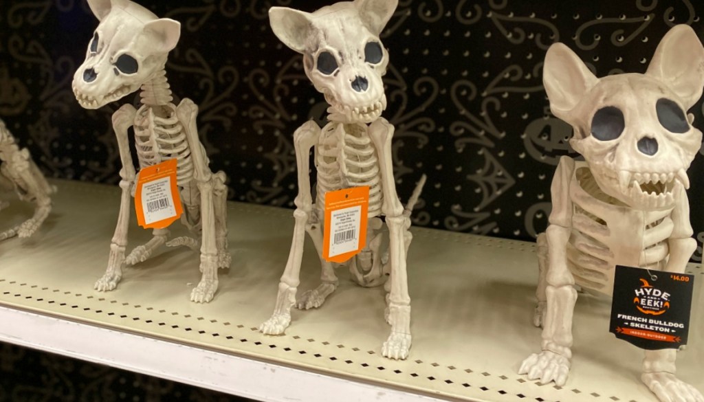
how long the skeleton jaw at (648, 187) in real life
Measure in cm.
7.2 cm
Tell me how long the orange price tag at (345, 223) is, end to end. Measure in cm.
8.2 cm
Let's figure out how wide the orange price tag at (345, 223) is. Measure in cm.
4.5 cm
how long is the front leg bone at (394, 247)
Measure in cm.
26.1 cm
I need to know which is nearer the camera, the skeleton jaw at (648, 187) or the front leg bone at (394, 247).
the skeleton jaw
